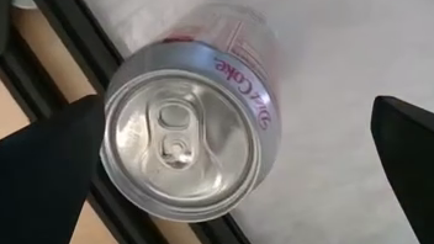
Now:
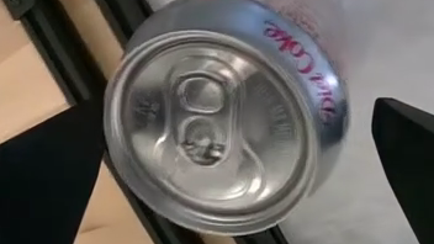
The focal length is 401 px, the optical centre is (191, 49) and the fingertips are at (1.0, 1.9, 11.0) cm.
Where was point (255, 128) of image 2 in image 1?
[214, 138]
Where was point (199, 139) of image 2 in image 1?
[173, 150]
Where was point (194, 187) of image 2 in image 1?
[171, 188]
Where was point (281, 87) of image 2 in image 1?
[231, 105]
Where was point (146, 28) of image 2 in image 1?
[124, 71]
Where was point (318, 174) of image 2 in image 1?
[262, 166]
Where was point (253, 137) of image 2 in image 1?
[213, 144]
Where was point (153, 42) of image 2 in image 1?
[133, 82]
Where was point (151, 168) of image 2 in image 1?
[137, 177]
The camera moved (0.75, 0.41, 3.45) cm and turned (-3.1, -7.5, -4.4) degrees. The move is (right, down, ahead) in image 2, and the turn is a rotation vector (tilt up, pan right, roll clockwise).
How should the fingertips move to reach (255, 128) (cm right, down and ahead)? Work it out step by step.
In image 1: (214, 138)
Lens distortion: small
Corrected for the turn = (214, 138) rotated by (3.1, 7.5, 4.4) degrees = (261, 120)
Parallax in y = 120 - 128 = -8 px, too small to triangulate
Depth ~ 9.2 cm
Right of the camera = (x - centre x) * depth / focal length = (255 - 191) * 9.2 / 401 = 1.5 cm
Down from the camera = (y - centre y) * depth / focal length = (128 - 49) * 9.2 / 401 = 1.8 cm
From the fingertips = (right, down, depth) - fingertips = (1.5, 1.8, 9.2) - (1.0, 1.9, 11.0) = (0.5, -0.1, -1.8) cm
Between the fingers? yes
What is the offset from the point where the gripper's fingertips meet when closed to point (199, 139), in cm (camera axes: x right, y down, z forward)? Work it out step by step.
In image 1: (173, 150)
Lens distortion: small
Corrected for the turn = (173, 150) rotated by (3.1, 7.5, 4.4) degrees = (219, 128)
Parallax in x = 219 - 199 = 20 px
Pixels from centre = 219 - 191 = 28 px
Depth = (focal length * move right - pixels from centre * move ahead) / parallax = (401 * 0.75 - 28 * 3.45) / 20 = (300.75 - 96.6) / 20 = 204.15 / 20 = 10.2 cm
Right of the camera = (x - centre x) * depth / focal length = (199 - 191) * 10.2 / 401 = 0.2 cm
Down from the camera = (y - centre y) * depth / focal length = (139 - 49) * 10.2 / 401 = 2.3 cm
From the fingertips = (right, down, depth) - fingertips = (0.2, 2.3, 10.2) - (1.0, 1.9, 11.0) = (-0.8, 0.4, -0.8) cm
Between the fingers? yes
